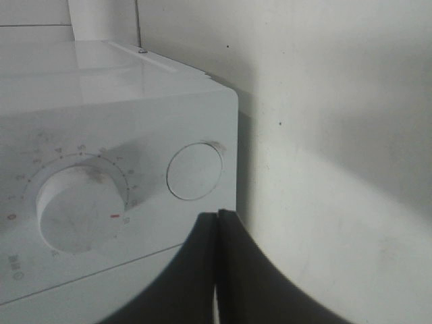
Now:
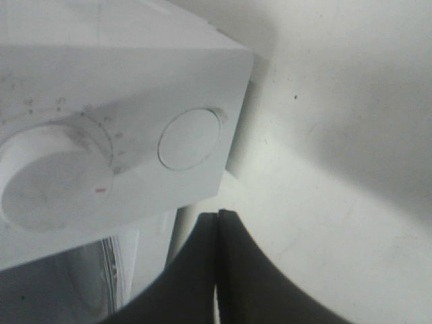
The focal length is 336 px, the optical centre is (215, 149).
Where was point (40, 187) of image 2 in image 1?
[67, 213]
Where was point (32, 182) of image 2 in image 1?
[61, 209]
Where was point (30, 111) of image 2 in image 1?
[61, 157]
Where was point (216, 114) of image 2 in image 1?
[214, 147]
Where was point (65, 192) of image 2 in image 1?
[87, 216]
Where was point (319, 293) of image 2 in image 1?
[336, 307]
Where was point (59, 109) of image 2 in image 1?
[81, 154]
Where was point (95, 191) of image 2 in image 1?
[111, 215]
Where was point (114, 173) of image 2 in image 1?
[132, 205]
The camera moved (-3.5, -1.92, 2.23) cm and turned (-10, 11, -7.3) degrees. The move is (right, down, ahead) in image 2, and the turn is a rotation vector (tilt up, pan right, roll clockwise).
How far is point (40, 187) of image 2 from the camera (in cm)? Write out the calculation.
Same point in image 1: (67, 213)
Lens distortion: small
With the camera's turn undone = (67, 213) rotated by (10, -11, 7.3) degrees = (-19, 132)
Parallax in x = -19 - 40 = -59 px
Pixels from centre = -19 - 215 = -234 px
Depth = (focal length · move right - pixels from centre · move ahead) / parallax = (336 · (-3.5) - (-234) · 2.23) / (-59) = (-1176 - (-521.82)) / (-59) = -654.18 / (-59) = 11.1 cm
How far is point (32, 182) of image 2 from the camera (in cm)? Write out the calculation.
Same point in image 1: (61, 209)
Lens distortion: small
With the camera's turn undone = (61, 209) rotated by (10, -11, 7.3) degrees = (-27, 127)
Parallax in x = -27 - 32 = -59 px
Pixels from centre = -27 - 215 = -242 px
Depth = (focal length · move right - pixels from centre · move ahead) / parallax = (336 · (-3.5) - (-242) · 2.23) / (-59) = (-1176 - (-539.66)) / (-59) = -636.34 / (-59) = 10.8 cm
